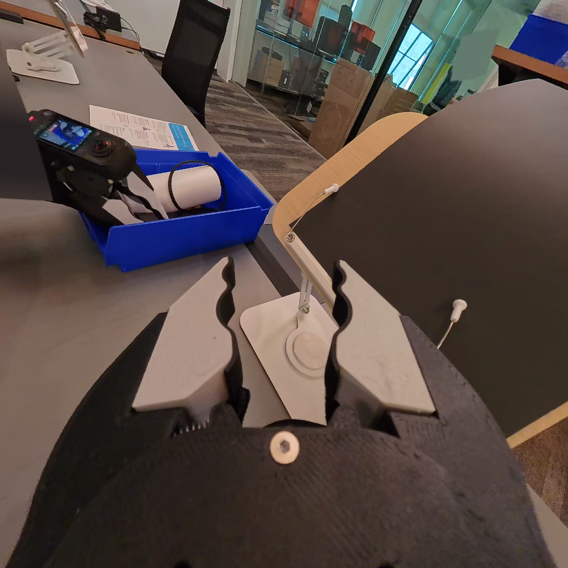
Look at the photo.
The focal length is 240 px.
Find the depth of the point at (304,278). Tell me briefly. Roughly 33.8 centimeters.
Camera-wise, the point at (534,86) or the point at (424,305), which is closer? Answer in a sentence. It looks like the point at (424,305) is nearer.
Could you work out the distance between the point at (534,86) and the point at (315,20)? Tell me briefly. Just about 550.7 centimeters.
